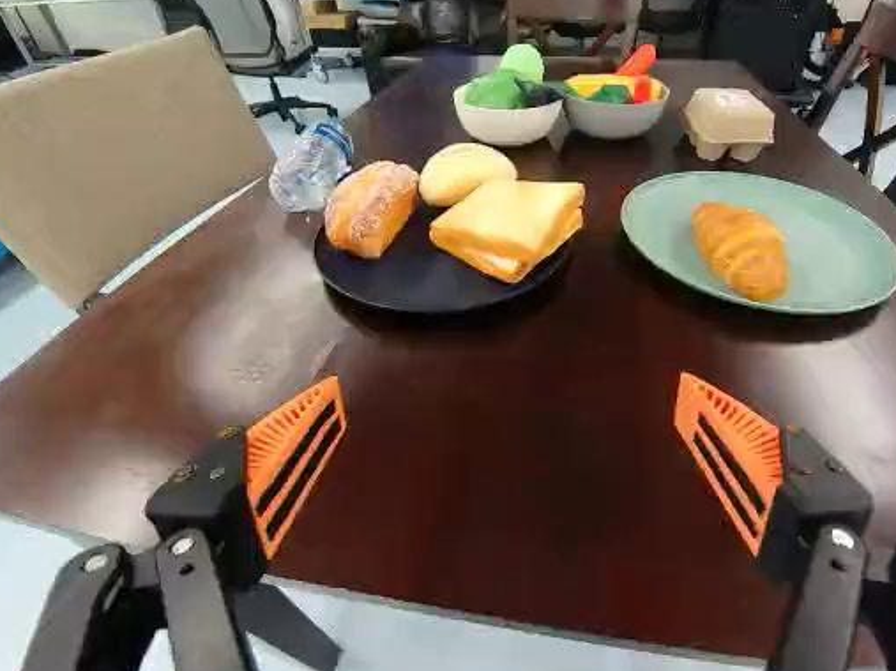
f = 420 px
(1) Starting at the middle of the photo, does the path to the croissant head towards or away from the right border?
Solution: Towards
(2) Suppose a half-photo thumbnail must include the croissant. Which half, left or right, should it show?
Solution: Right
